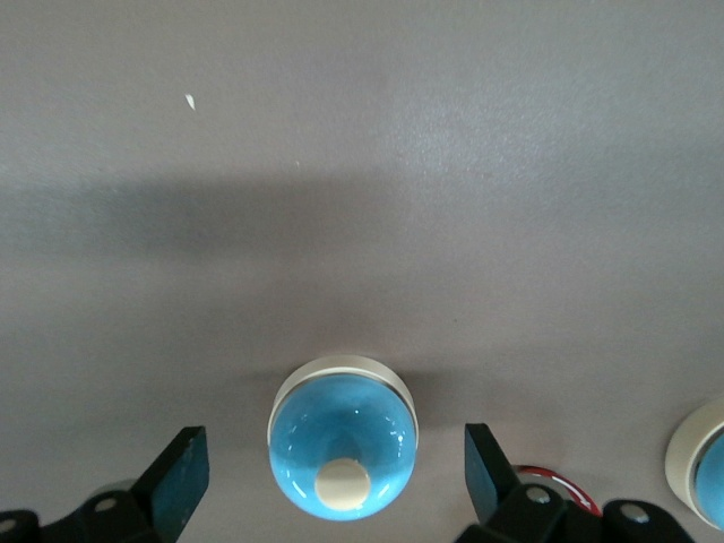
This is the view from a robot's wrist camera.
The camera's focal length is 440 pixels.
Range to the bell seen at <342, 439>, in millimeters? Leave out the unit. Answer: 158
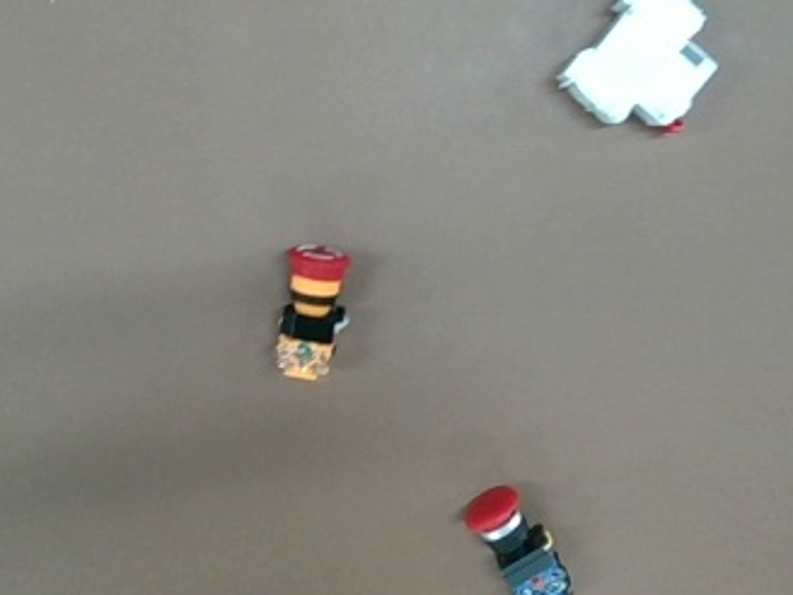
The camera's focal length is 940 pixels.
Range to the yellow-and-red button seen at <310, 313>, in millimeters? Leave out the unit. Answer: 560
